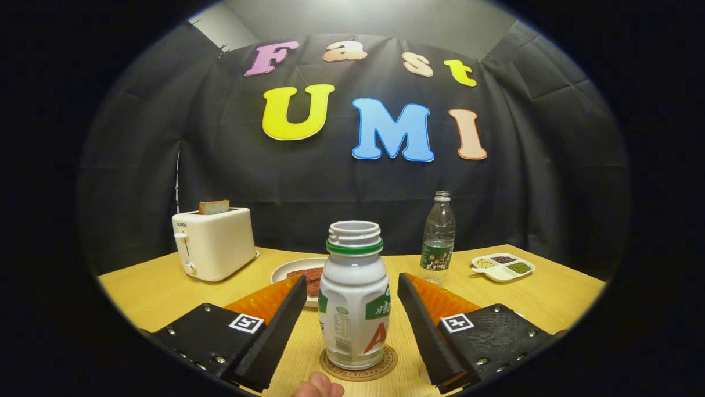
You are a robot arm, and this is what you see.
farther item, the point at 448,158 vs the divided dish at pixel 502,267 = point at 448,158
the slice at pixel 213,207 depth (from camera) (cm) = 36.9
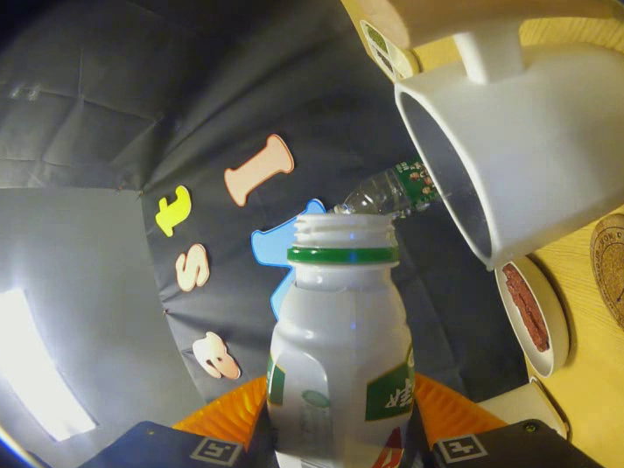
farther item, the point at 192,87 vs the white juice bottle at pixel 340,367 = point at 192,87
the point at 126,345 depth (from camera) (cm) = 117.4
